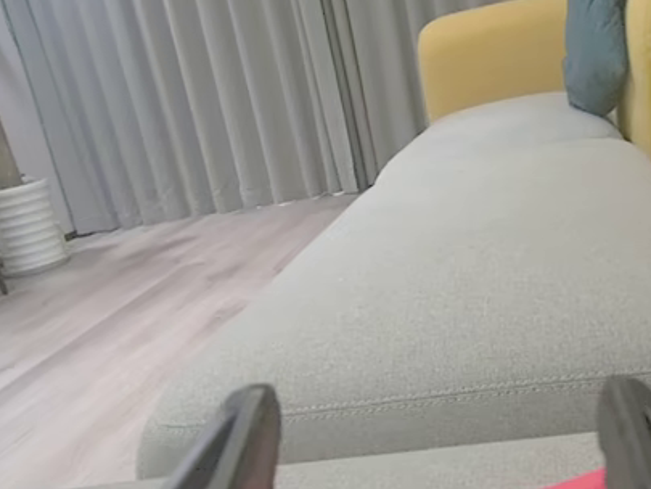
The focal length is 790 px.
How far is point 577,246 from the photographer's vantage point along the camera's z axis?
2.568 feet

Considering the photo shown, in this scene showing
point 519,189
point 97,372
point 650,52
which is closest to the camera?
point 519,189

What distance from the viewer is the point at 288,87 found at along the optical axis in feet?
12.61

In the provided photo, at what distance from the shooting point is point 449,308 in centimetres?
68.5

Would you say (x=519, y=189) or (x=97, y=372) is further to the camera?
(x=97, y=372)

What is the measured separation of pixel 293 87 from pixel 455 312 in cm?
326.7

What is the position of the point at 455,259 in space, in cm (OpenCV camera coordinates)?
(13.1, 1.5, 79.6)

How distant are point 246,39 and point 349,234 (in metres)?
2.92

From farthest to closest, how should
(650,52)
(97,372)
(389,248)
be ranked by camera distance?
(97,372)
(650,52)
(389,248)

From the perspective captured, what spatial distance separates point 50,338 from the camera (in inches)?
94.55

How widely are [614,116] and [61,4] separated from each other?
2999mm

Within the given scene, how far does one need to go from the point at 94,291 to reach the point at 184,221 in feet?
4.06

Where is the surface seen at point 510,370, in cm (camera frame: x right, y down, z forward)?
(14.0, 9.5, 58.4)

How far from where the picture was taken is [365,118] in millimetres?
3802

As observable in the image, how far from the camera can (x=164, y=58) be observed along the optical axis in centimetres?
397.4

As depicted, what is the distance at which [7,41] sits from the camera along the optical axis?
4.12 meters

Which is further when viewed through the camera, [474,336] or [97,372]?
[97,372]

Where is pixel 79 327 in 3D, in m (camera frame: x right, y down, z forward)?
(-0.720, 0.251, 2.439)

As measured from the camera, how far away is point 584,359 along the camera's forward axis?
0.57 metres

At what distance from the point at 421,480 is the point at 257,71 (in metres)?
3.61

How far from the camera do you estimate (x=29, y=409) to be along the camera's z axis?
5.981 ft

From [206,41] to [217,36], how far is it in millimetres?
61
